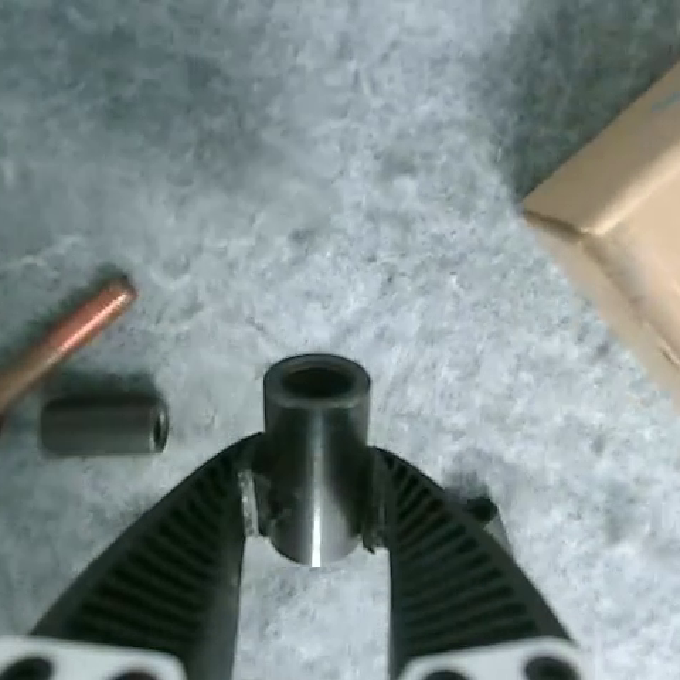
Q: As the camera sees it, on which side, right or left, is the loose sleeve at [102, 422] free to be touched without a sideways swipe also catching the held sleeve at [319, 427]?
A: Left.
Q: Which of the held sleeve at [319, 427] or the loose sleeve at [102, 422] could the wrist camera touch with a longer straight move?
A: The loose sleeve.
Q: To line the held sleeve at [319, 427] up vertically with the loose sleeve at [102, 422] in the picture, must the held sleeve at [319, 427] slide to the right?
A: No.
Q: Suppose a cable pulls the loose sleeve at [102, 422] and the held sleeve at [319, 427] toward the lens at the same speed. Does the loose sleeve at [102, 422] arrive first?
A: No.
